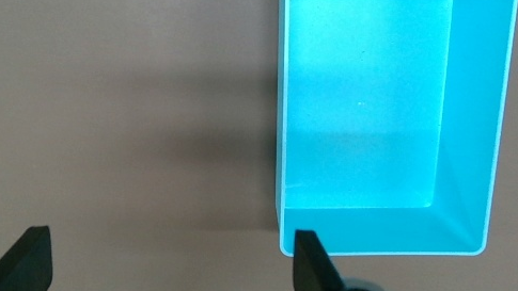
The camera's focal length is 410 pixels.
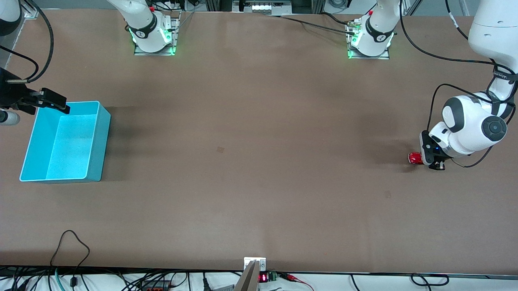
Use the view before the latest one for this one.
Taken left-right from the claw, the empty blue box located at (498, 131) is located 334 mm to the right.
